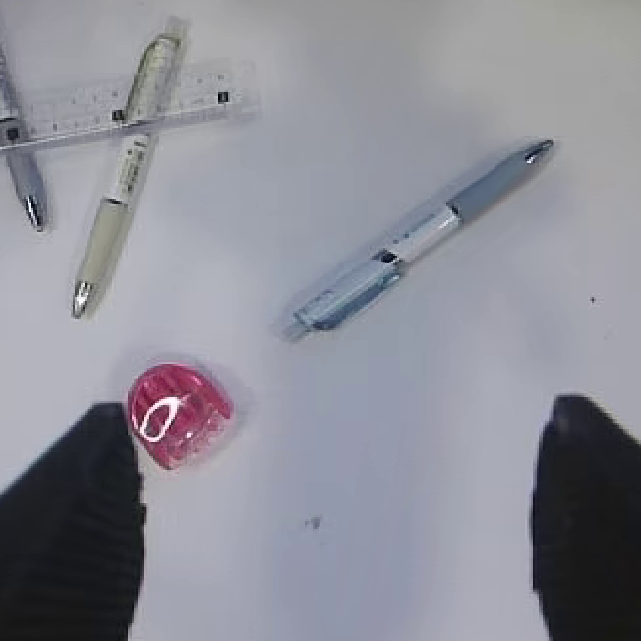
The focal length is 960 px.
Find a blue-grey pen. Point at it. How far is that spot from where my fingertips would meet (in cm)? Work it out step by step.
Where the fingertips would meet: pixel (330, 426), depth ≈ 12.1 cm
Blue-grey pen: pixel (368, 282), depth ≈ 42.1 cm
Ahead = object depth - fingertip depth = 42.1 - 12.1 = 30.0 cm
Right of the fingertips ≈ 1.4 cm
Down from the fingertips ≈ 0.0 cm
Total distance = sqrt(ahead^2 + right^2 + down^2) = sqrt(30.0^2 + 1.4^2 + 0.0^2) = 30.0 cm
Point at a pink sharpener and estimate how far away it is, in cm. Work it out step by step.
Pixel: (175, 407)
Opposite edges: (140, 377), (209, 446)
Span in pixels = sqrt((209 - 140)^2 + (446 - 377)^2) = 98 px
Actual span ≈ 4.2 cm
Distance = focal length * actual span / span in pixels = 960 * 4.2 / 98 = 41.1 cm
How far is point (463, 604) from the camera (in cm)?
39.5
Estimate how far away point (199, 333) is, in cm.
43.2
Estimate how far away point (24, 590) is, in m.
0.080
